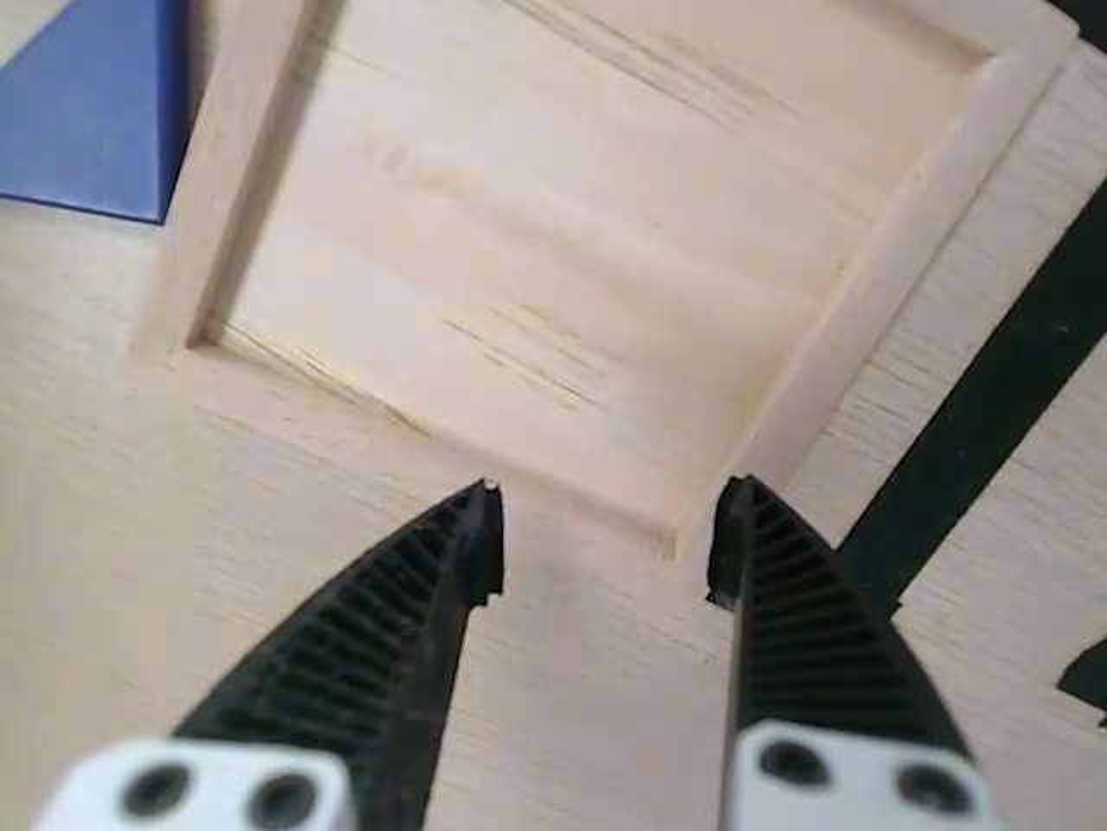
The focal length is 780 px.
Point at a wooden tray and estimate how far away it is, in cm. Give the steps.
Pixel: (609, 241)
Edge pixels: (161, 272), (919, 272)
Span in pixels = 919 − 161 = 758 px
Physical span ≈ 13.6 cm
Depth = focal length × physical span ÷ span in pixels = 780 × 13.6 ÷ 758 = 14.0 cm
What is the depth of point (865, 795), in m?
0.07
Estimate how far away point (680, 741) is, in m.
0.18
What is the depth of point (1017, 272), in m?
0.14
